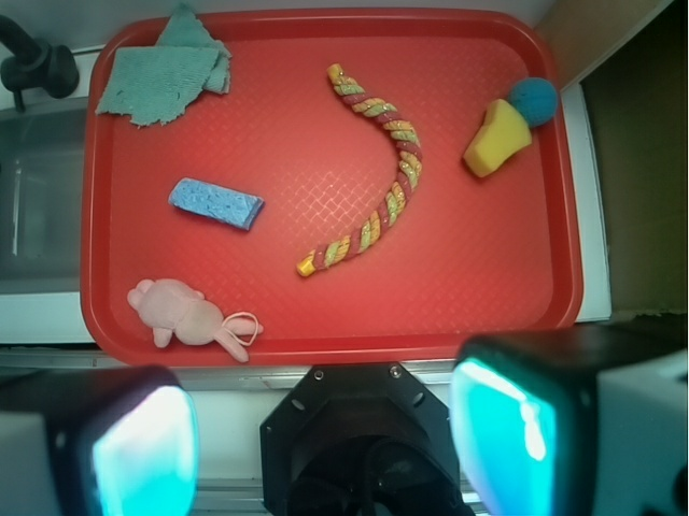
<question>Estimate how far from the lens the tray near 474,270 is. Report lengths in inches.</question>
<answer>11.4</answer>
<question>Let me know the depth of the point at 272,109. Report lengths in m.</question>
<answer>0.298</answer>
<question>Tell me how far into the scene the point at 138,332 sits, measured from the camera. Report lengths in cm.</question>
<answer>28.1</answer>
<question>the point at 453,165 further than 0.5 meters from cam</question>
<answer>No.</answer>
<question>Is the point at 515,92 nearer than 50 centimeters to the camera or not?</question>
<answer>Yes.</answer>
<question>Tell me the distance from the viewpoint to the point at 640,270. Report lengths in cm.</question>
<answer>26.4</answer>
